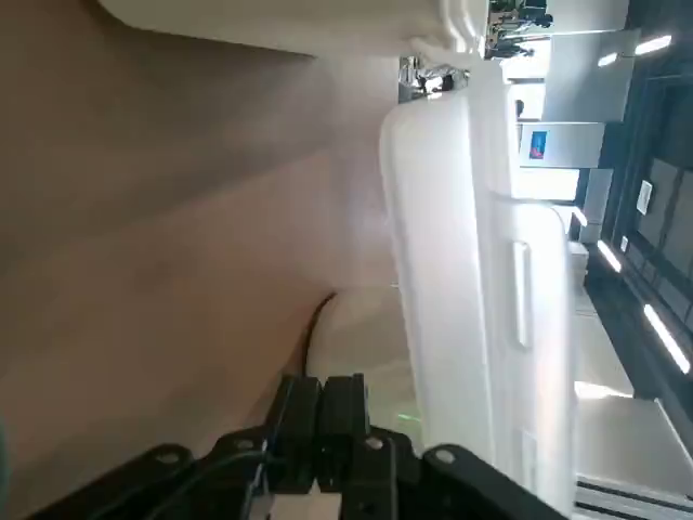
Input: In this picture, how far from the camera is the spot at pixel (156, 325)? Roughly is fine. Use a full sentence.
Output: The camera is separated from the spot at pixel (156, 325) by 6 in.
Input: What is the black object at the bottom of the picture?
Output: It is your own gripper, with dark jaws and visible screws.
Input: distance camera the spot @ (467, 282)
Roughly is fine. Use a full sentence.
Output: The distance from the camera to the spot @ (467, 282) is 4 in.
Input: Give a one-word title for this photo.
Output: Workshop
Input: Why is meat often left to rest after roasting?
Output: So it keeps more of its juices
Input: How far off is the spot @ (467, 282) from the spot at pixel (230, 21)? Roughly is fine. Use a full sentence.
Output: The distance separating the spot at pixel (230, 21) and the spot @ (467, 282) is roughly 4 in.
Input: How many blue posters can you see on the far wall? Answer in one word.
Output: One
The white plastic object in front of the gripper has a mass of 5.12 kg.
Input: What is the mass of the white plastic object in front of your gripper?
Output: The white plastic object has a mass of 5.12 kg.
